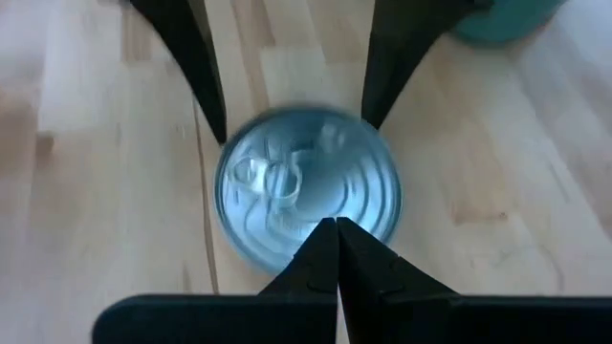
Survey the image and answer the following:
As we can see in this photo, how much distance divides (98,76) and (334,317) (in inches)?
8.52

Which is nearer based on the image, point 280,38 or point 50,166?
point 50,166

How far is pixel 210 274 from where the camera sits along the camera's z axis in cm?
15.1

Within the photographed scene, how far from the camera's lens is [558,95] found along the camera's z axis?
219 mm

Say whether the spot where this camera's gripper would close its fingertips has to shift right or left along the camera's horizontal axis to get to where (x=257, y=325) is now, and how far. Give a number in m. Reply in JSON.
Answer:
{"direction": "left", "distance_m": 0.016}

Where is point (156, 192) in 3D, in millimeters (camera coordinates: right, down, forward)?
(-81, 9, 164)

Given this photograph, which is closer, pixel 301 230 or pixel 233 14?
pixel 301 230

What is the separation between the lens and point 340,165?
0.150 m

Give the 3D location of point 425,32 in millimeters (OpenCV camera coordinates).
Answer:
(49, -61, 130)

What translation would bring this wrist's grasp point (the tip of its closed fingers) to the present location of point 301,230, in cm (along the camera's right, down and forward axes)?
(-1.3, 0.5, 2.7)

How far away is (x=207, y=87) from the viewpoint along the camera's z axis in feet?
0.434

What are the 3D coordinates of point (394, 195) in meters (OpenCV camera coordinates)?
(0.040, 0.009, 0.145)

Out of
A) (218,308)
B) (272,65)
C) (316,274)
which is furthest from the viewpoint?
(272,65)

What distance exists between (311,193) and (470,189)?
10.3 cm

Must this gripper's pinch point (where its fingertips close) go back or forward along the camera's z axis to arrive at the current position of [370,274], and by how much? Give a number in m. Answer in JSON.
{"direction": "back", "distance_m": 0.043}

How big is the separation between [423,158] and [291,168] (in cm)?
8.9

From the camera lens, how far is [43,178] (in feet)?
0.528

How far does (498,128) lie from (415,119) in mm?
57

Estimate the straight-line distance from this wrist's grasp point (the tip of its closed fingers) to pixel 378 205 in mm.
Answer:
40

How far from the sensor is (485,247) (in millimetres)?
170

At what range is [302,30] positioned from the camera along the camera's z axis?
0.221 metres

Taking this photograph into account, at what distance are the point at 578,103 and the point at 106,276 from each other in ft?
1.026

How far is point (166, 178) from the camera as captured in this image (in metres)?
0.168

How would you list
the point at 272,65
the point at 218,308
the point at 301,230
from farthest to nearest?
the point at 272,65 → the point at 301,230 → the point at 218,308

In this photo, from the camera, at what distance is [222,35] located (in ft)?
0.693

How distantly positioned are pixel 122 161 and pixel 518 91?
0.261m

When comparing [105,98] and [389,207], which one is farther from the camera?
[105,98]
